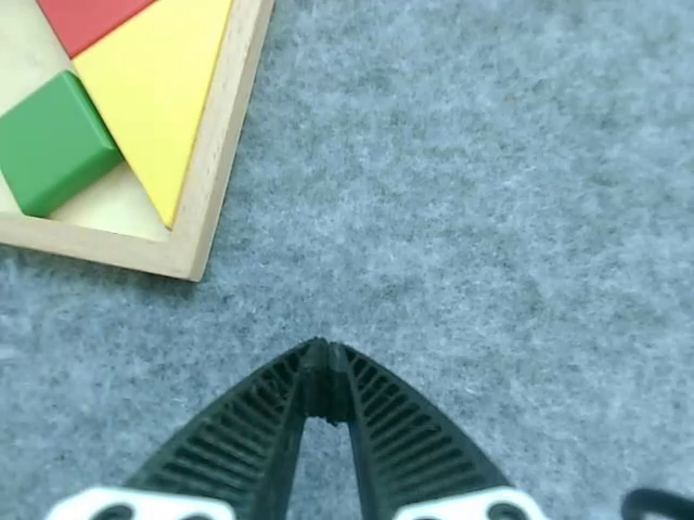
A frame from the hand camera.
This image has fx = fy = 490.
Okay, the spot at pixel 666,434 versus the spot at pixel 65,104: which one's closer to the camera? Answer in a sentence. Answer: Of the spot at pixel 666,434 and the spot at pixel 65,104, nearest the camera position is the spot at pixel 666,434.
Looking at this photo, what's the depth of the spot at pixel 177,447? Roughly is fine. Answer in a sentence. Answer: From the lens, the spot at pixel 177,447 is about 85 millimetres away.
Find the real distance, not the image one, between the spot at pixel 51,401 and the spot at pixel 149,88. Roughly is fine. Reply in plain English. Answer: Straight-line distance, the spot at pixel 51,401 to the spot at pixel 149,88: 101 millimetres.
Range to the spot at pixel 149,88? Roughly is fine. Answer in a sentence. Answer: Relative to the camera, the spot at pixel 149,88 sits at a depth of 152 millimetres.
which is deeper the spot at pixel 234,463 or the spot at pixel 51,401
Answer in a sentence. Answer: Measured from the camera, the farther of the spot at pixel 234,463 and the spot at pixel 51,401 is the spot at pixel 51,401.
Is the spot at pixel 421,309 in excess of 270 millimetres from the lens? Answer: no
